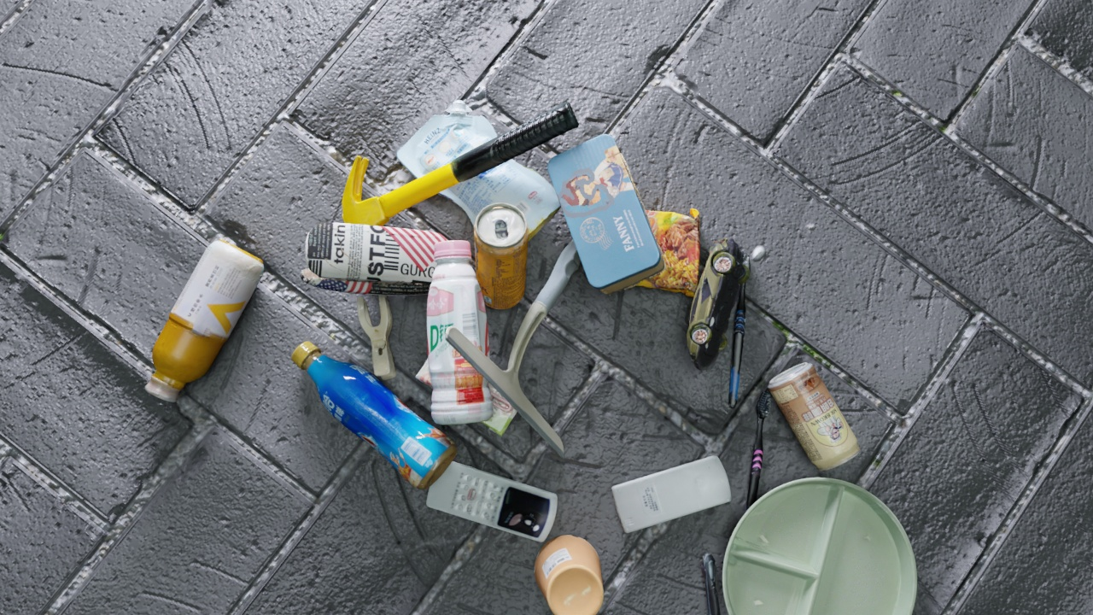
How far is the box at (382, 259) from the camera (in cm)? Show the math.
Opposite edges: (304, 252), (434, 265)
Actual size ≈ 14.8 cm
Apparent size = sqrt((434 - 304)^2 + (265 - 252)^2) = 131 px
Focal length ≈ 780 px
Depth = focal length * actual size / apparent size = 780 * 14.8 / 131 = 88.1 cm
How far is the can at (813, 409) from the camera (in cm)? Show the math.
Opposite edges: (786, 369), (841, 464)
Actual size ≈ 12.9 cm
Apparent size = sqrt((841 - 786)^2 + (464 - 369)^2) = 110 px
Depth = focal length * actual size / apparent size = 780 * 12.9 / 110 = 91.5 cm
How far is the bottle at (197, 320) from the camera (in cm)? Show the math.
Opposite edges: (242, 249), (157, 397)
Actual size ≈ 19.6 cm
Apparent size = sqrt((242 - 157)^2 + (397 - 249)^2) = 171 px
Depth = focal length * actual size / apparent size = 780 * 19.6 / 171 = 89.4 cm
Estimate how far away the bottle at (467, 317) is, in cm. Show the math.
Opposite edges: (450, 239), (462, 424)
Actual size ≈ 20.2 cm
Apparent size = sqrt((462 - 450)^2 + (424 - 239)^2) = 185 px
Depth = focal length * actual size / apparent size = 780 * 20.2 / 185 = 85.2 cm
